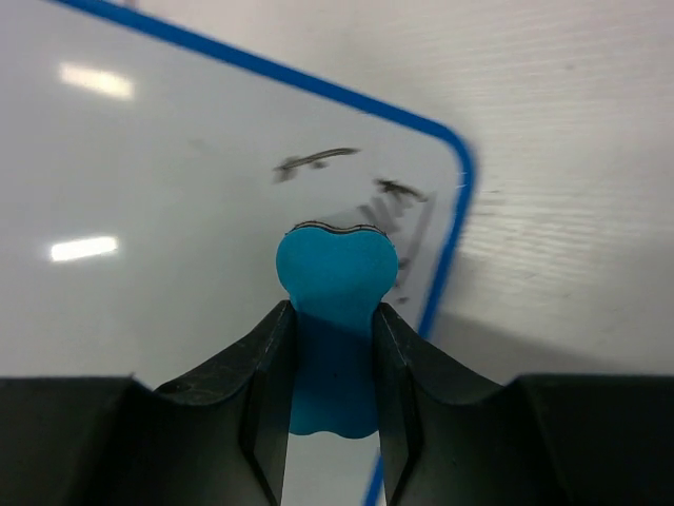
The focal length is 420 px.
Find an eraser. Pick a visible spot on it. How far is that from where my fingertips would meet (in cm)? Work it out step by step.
Where the fingertips would meet: pixel (326, 304), depth ≈ 14.9 cm
Eraser: pixel (335, 274), depth ≈ 12.7 cm
Ahead = object depth − fingertip depth = 12.7 − 14.9 = -2.2 cm
Right of the fingertips ≈ 0.3 cm
Down from the fingertips ≈ -1.2 cm
Straight-line distance = √(ahead² + right² + down²) = √((-2.2)² + 0.3² + (-1.2)²) = 2.5 cm
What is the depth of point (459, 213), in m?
0.164
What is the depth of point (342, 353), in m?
0.133
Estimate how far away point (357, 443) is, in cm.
18.3
